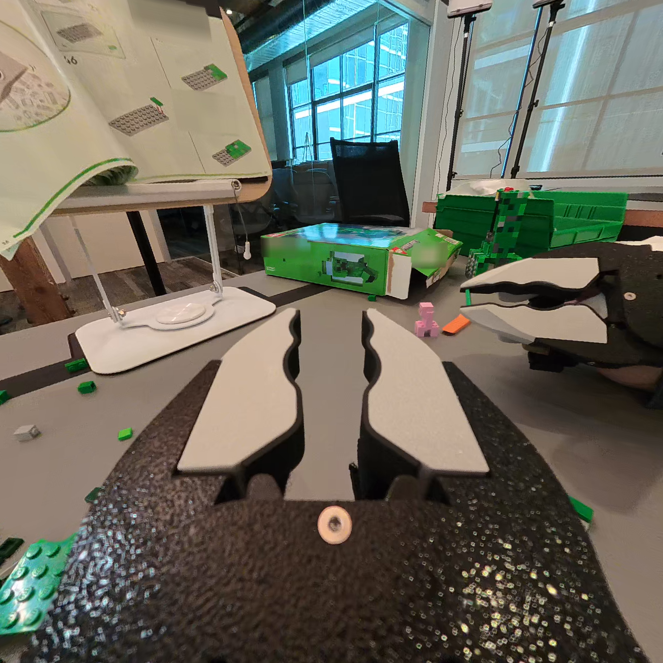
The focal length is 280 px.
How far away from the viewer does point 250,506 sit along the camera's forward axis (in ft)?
0.171

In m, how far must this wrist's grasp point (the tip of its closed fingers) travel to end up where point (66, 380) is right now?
0.303

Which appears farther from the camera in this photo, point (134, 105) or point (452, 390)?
point (134, 105)

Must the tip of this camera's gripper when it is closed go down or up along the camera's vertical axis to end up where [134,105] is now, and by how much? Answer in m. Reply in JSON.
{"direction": "up", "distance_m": 0.223}

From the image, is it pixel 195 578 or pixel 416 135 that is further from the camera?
pixel 416 135

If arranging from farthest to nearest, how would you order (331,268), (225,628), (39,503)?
1. (331,268)
2. (39,503)
3. (225,628)

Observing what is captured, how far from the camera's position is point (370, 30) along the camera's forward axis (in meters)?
3.849

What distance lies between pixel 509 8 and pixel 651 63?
4.984ft

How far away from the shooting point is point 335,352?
311 millimetres

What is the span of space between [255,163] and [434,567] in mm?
442

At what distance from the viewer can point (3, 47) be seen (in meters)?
0.198

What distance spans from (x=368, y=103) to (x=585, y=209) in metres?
5.129

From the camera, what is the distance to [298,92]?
16.283 feet

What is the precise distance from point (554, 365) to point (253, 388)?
25.8 centimetres

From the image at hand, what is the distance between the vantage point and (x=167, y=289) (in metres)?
2.530

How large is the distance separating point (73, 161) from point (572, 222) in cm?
82.3

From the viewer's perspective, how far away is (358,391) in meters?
0.253

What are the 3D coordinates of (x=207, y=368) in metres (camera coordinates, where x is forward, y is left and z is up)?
(0.090, 0.040, -0.012)

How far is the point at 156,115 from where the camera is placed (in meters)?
0.298

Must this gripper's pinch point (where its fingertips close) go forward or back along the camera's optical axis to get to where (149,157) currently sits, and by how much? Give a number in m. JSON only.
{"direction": "forward", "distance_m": 0.148}

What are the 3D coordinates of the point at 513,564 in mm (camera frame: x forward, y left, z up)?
(45, -29, -38)

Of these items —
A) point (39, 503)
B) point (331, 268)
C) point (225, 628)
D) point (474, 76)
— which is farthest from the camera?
point (474, 76)

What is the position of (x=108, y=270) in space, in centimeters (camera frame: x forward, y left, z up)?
(308.8, 247.5, 67.3)

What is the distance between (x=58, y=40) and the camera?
0.248m

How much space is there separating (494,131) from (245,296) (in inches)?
176.79

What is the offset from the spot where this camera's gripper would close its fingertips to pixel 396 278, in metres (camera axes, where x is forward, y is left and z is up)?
(0.268, -0.097, 0.069)

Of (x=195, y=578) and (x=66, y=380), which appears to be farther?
(x=66, y=380)
